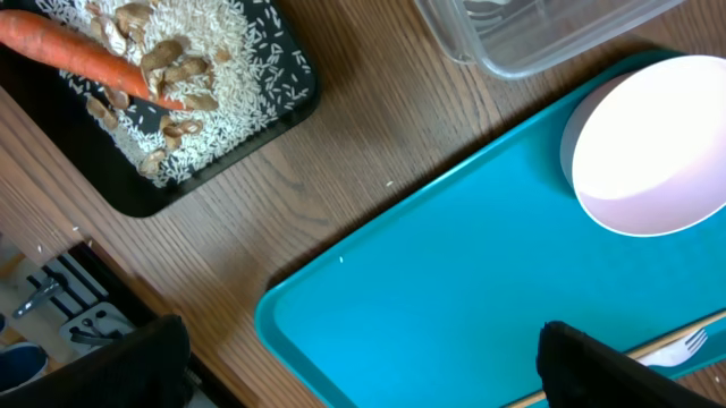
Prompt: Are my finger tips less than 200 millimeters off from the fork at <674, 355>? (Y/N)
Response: N

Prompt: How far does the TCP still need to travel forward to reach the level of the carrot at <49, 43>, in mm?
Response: 198

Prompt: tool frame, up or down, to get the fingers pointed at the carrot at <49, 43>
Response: up

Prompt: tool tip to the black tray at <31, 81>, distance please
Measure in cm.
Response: 33.0

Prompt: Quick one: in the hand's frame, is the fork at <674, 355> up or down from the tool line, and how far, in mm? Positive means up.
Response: -211

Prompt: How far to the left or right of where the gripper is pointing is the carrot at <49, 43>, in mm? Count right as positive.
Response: -213

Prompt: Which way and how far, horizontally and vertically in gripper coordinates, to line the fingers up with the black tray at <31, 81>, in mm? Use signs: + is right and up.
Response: (-249, 36)

